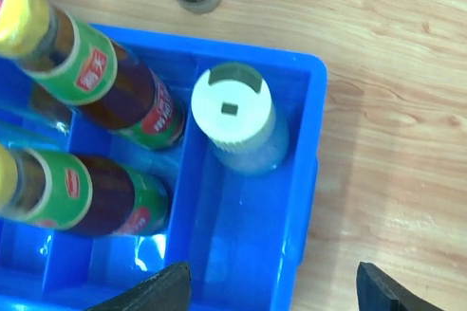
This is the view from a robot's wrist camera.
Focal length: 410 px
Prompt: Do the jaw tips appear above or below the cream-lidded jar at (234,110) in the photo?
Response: below

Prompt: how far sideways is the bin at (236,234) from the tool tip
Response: 1.5 in left

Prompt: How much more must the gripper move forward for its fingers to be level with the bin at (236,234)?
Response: 5.1 in

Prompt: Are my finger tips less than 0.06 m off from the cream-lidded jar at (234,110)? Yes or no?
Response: no

